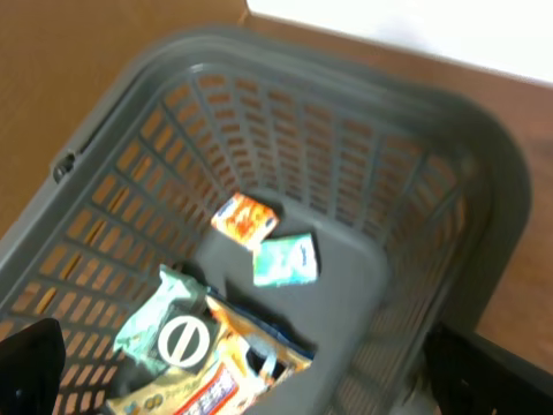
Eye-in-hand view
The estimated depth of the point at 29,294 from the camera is 28.7 centimetres.
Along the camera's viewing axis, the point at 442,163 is 27.1 centimetres out.
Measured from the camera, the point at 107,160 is 30.5 centimetres away.
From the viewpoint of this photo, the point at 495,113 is 54.3 centimetres away.
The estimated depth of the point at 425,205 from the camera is 32.0 centimetres.
